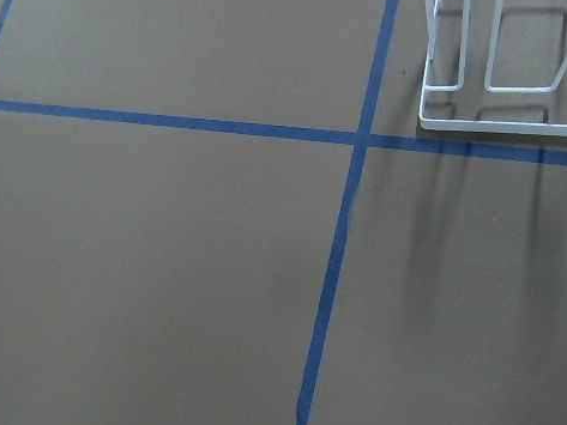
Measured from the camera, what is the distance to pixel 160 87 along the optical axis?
0.479 metres

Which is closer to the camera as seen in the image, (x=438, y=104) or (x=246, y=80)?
(x=438, y=104)

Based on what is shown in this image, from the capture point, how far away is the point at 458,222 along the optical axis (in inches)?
14.54

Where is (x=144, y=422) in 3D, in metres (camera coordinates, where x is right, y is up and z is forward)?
(-0.098, -0.149, 0.395)

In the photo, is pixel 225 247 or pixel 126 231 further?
pixel 126 231

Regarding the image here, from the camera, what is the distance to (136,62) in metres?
0.495

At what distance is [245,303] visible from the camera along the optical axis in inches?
15.69

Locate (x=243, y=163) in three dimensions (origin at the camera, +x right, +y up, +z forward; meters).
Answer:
(-0.031, 0.038, 0.432)

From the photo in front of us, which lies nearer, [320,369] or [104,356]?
[320,369]

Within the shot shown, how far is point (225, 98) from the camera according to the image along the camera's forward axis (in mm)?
455

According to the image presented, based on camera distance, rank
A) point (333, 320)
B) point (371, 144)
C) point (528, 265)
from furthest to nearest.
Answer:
point (371, 144) → point (333, 320) → point (528, 265)

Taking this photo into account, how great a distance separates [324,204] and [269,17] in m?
0.176

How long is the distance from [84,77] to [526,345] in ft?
1.394

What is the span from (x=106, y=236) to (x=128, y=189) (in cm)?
4.2

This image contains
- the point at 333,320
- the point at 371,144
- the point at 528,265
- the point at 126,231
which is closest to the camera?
the point at 528,265

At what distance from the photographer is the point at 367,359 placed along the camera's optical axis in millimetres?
362

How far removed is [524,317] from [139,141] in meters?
0.324

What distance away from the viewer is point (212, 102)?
45.8 centimetres

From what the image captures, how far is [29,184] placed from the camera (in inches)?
19.32

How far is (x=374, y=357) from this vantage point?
361mm

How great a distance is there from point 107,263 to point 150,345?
0.078 meters

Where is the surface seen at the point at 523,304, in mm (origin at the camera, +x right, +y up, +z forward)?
(149, -57, 343)

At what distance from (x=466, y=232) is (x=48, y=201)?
13.51 inches
